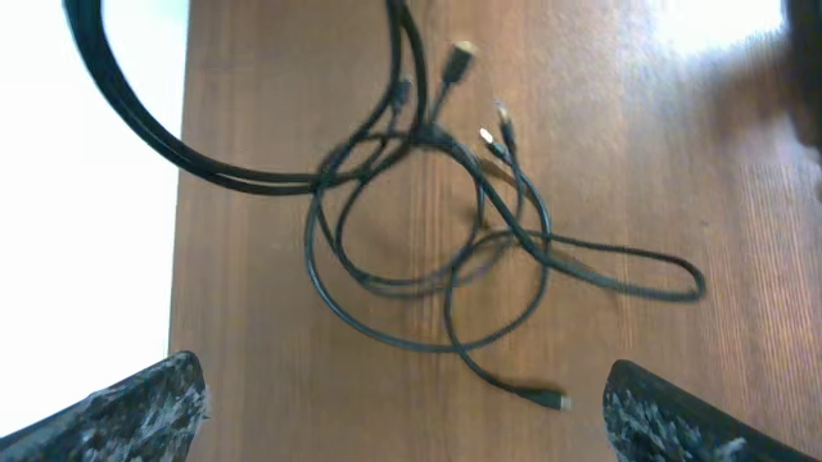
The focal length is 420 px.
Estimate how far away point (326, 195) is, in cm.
50.9
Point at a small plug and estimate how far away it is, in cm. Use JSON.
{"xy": [464, 50], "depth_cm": 45.1}
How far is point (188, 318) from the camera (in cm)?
58.1
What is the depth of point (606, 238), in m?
0.375
